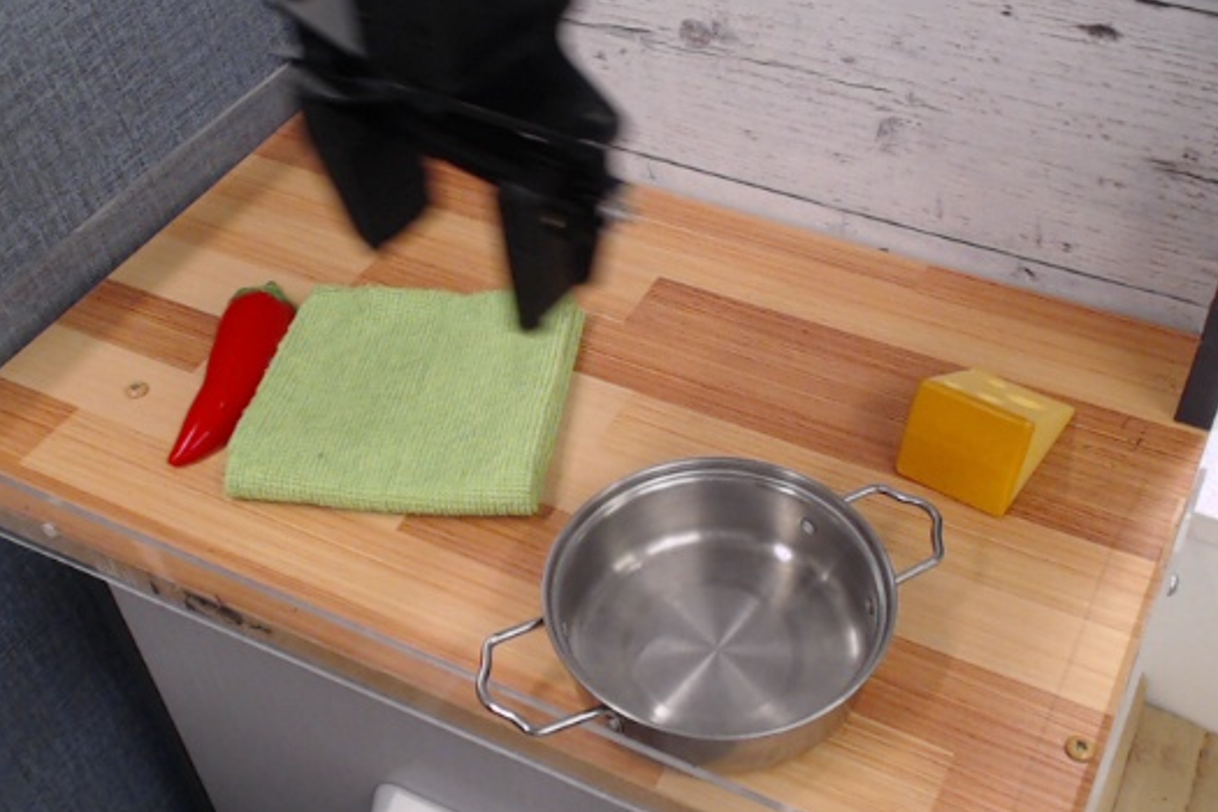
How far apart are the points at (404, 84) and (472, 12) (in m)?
0.023
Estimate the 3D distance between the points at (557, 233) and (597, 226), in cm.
1.0
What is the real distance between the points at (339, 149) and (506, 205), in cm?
5.8
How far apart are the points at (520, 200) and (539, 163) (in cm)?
1.0
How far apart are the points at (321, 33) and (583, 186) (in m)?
0.073
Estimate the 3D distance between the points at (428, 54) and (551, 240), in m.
0.049
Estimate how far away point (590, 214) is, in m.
0.319
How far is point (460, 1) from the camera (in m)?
0.300
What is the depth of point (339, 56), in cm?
34.2
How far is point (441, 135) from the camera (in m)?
0.334
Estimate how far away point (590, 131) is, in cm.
30.1
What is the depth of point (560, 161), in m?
0.313
